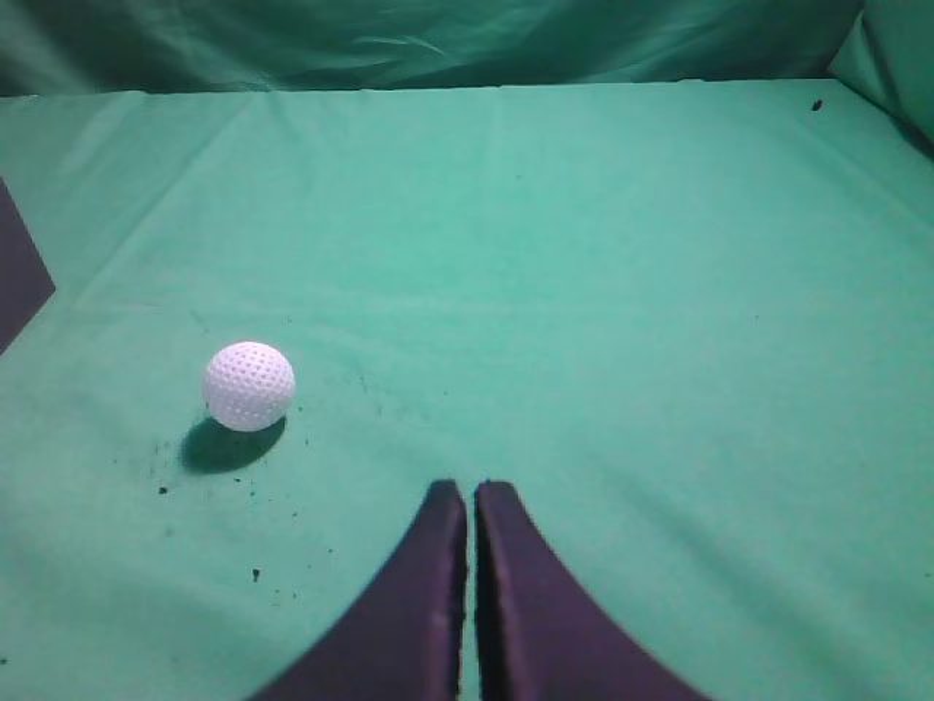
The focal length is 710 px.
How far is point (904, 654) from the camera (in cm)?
22.7
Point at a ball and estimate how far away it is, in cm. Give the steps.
Location: (250, 386)
Edges: (202, 387), (295, 387)
Span in pixels = 295 - 202 = 93 px
Physical span: about 3.8 cm
Depth = focal length * physical span / span in pixels = 710 * 3.8 / 93 = 29.0 cm
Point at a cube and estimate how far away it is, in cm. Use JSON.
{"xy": [18, 285], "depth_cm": 39.6}
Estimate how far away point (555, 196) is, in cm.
48.6
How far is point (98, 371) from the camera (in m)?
0.362
